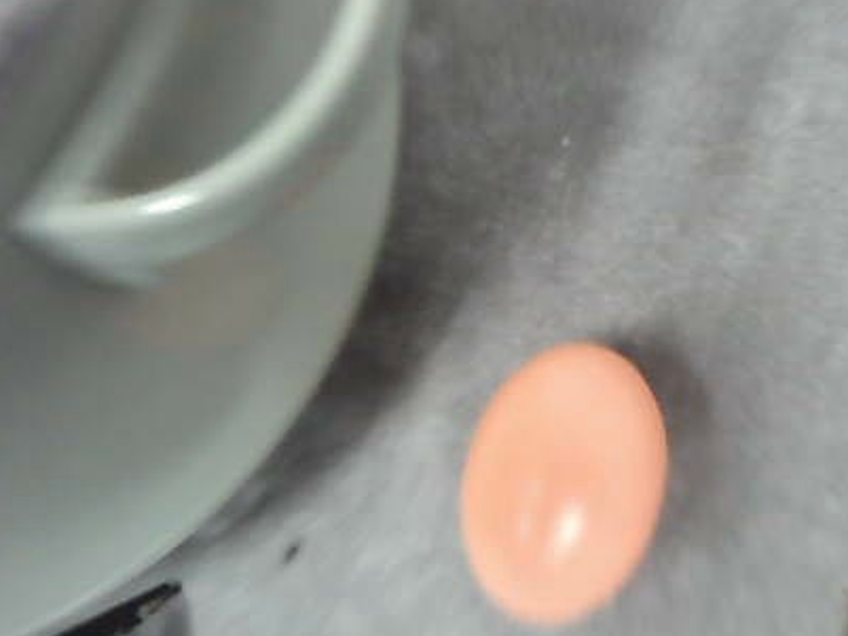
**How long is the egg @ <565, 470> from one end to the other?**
60 millimeters

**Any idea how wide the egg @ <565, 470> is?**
41 millimeters

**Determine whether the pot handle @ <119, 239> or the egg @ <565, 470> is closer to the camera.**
the pot handle

